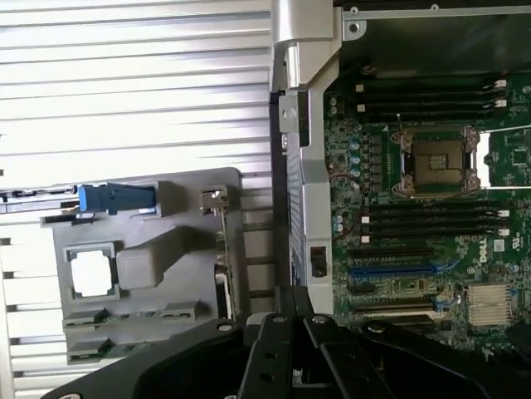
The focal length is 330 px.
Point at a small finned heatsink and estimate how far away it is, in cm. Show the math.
Pixel: (489, 303)
Opposite edges: (468, 306), (510, 304)
Size in pixels = sqrt((510 - 468)^2 + (306 - 304)^2) = 42 px
Physical size ≈ 4.6 cm
Distance from the camera = focal length * physical size / size in pixels = 330 * 4.6 / 42 = 36.1 cm
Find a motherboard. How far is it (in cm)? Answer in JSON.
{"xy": [377, 178], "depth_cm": 35.2}
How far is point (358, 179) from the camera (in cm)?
35.7
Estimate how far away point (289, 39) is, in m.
0.201
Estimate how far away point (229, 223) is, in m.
0.371
